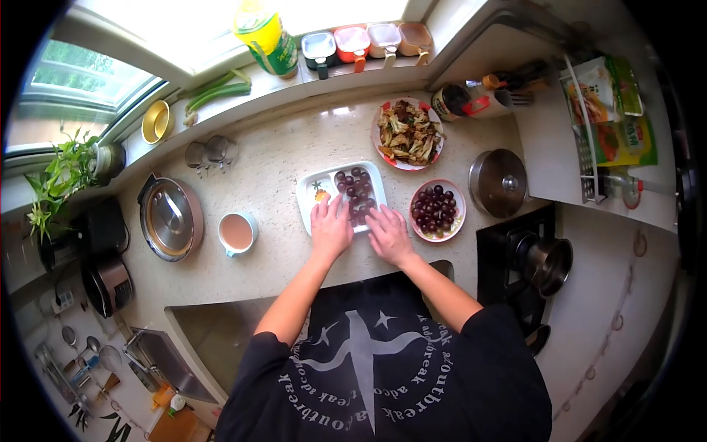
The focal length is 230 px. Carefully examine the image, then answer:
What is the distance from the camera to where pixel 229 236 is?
593mm

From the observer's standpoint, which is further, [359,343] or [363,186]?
[363,186]

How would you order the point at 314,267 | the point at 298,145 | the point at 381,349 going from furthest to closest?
the point at 298,145, the point at 314,267, the point at 381,349

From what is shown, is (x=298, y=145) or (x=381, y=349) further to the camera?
(x=298, y=145)

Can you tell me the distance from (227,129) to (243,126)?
0.185 feet

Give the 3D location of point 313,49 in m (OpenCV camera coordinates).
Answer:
(-0.070, -0.343, 0.373)

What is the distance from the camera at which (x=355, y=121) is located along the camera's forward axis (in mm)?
595

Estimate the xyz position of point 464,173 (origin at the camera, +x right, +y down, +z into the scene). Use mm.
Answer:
(367, -132, 637)

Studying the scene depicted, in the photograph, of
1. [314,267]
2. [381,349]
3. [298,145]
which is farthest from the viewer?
[298,145]

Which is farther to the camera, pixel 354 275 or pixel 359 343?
pixel 354 275

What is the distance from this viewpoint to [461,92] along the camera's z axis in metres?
0.422

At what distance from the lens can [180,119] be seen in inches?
17.60

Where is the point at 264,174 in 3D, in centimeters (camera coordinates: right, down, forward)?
(-24.0, -12.0, 62.1)

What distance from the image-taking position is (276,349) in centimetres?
32.9

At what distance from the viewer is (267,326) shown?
1.205 ft

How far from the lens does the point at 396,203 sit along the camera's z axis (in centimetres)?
64.2

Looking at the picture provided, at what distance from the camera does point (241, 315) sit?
156.1 centimetres

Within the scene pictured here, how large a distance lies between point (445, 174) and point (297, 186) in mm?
436

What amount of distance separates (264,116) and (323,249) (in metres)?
0.387

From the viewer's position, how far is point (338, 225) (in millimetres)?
530

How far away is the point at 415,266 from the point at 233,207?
54.2 cm

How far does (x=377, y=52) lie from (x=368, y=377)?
0.588 metres

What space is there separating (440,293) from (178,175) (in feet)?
2.826
